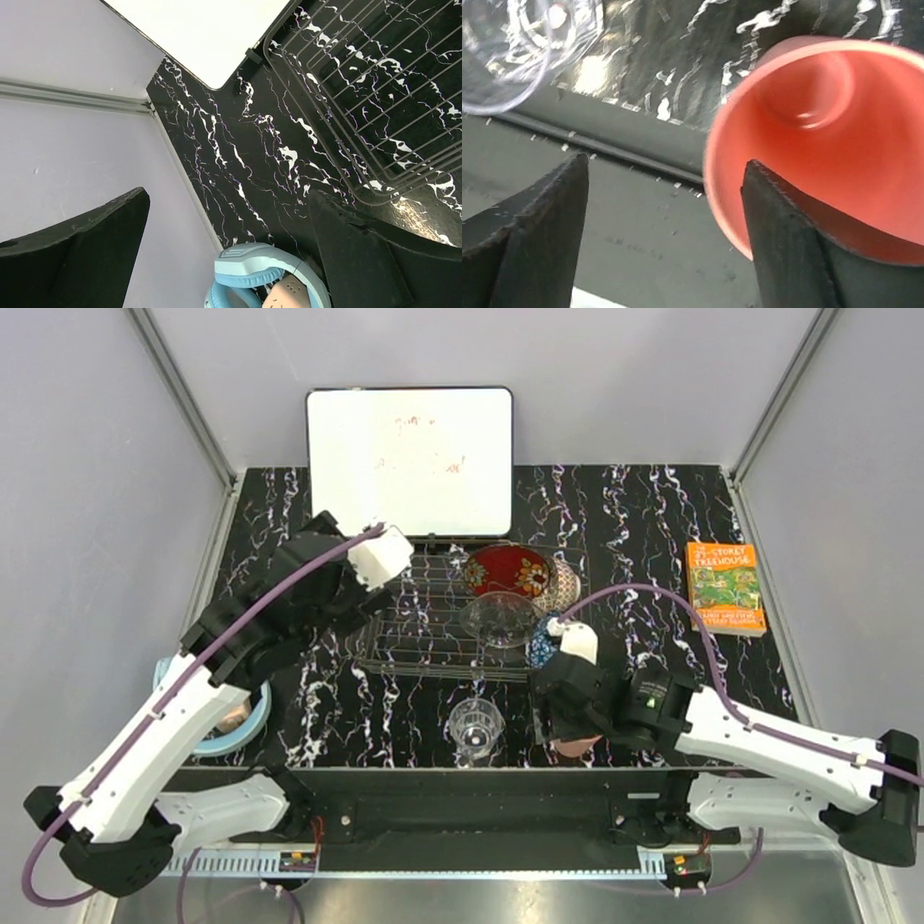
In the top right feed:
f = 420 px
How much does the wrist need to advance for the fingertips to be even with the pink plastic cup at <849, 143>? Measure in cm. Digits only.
4.9
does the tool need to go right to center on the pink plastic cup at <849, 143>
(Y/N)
Y
